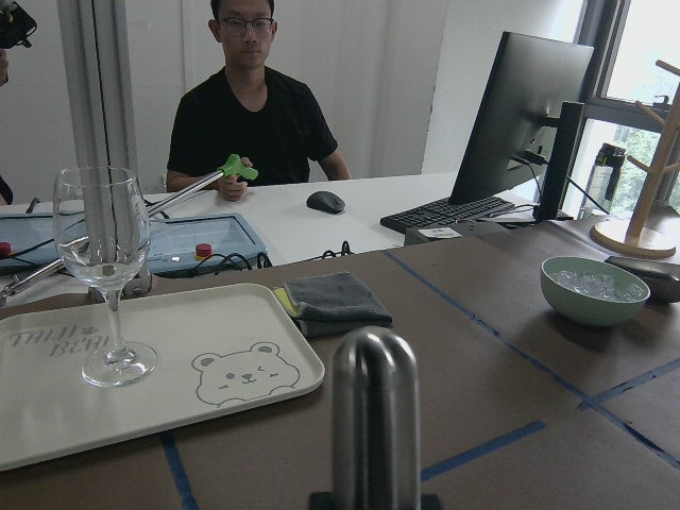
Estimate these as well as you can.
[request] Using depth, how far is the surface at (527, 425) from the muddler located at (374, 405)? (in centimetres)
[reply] I get 41.9 centimetres.
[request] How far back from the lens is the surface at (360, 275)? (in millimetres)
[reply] Estimated at 729 millimetres.
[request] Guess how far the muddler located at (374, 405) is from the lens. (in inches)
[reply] 4.4 inches from the camera.
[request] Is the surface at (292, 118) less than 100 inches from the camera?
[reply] Yes
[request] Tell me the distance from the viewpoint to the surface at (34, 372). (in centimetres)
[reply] The depth is 47.5 centimetres.
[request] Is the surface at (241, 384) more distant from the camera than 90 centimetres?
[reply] No
